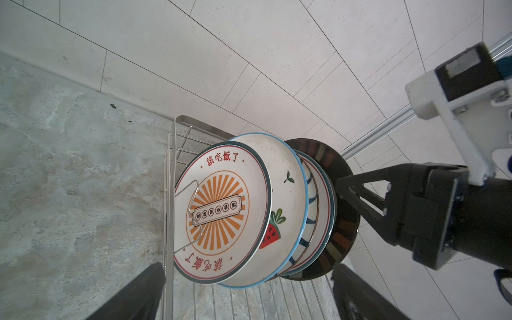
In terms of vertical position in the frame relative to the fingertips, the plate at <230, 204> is further up.
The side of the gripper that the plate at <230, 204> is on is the left.
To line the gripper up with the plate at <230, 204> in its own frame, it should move 0.021 metres left and 0.061 metres down.
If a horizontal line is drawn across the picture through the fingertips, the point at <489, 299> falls below it.
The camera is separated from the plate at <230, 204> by 0.245 metres.
